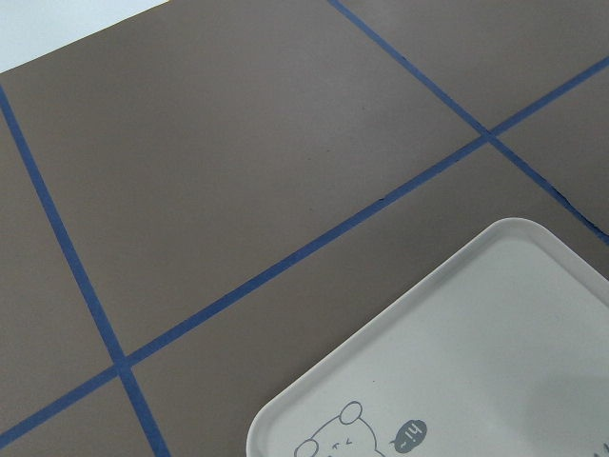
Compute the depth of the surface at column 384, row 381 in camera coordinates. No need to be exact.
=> 0.34m
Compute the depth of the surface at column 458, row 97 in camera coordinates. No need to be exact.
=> 0.47m
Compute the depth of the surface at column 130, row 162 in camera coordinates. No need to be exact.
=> 0.45m
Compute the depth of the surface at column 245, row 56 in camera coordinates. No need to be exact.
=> 0.51m
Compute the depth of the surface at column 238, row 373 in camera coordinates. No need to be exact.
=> 0.35m
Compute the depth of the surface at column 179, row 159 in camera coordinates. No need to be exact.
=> 0.45m
